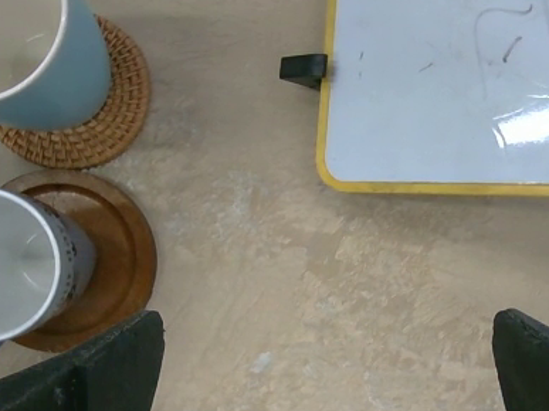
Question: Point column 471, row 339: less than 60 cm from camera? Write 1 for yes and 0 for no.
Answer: 1

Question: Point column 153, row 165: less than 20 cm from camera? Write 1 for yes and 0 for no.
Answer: 0

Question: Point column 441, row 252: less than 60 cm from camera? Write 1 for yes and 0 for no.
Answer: 1

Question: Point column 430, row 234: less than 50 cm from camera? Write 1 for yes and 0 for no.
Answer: 1

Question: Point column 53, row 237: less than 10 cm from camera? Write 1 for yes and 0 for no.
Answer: 0

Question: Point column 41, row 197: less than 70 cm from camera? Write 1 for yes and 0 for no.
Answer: 1

